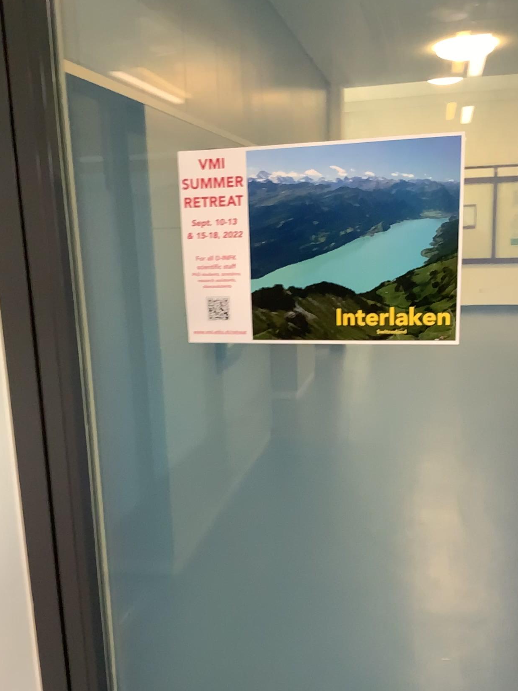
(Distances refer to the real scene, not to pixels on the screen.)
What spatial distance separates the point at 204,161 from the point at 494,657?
7.27ft

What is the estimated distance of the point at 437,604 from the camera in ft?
9.25

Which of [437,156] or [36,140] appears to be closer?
[437,156]

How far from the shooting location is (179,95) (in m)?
3.16

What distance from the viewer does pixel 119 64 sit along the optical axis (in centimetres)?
256

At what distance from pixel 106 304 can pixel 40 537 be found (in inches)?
72.6

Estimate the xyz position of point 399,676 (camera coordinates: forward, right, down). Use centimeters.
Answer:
(236, 50, 116)

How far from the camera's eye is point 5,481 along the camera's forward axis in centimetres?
115

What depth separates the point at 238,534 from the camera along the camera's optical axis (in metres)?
3.52

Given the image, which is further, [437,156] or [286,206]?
[286,206]

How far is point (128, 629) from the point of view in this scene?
272cm

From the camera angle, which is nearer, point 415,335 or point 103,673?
point 415,335

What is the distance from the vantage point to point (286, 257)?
3.40ft

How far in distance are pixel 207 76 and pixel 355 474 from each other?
250cm

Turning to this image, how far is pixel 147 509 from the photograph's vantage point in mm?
3113

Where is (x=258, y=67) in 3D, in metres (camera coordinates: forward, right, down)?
(4.52, -0.01, -1.84)

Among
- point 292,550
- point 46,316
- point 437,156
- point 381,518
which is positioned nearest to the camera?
point 437,156

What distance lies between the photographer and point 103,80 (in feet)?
7.86

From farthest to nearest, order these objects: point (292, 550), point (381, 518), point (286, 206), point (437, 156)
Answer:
1. point (381, 518)
2. point (292, 550)
3. point (286, 206)
4. point (437, 156)

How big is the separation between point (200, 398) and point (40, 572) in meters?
2.31

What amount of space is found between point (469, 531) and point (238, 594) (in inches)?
51.2

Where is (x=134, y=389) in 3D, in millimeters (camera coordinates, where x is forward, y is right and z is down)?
(3053, -561, 199)

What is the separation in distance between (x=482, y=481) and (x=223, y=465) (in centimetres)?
159
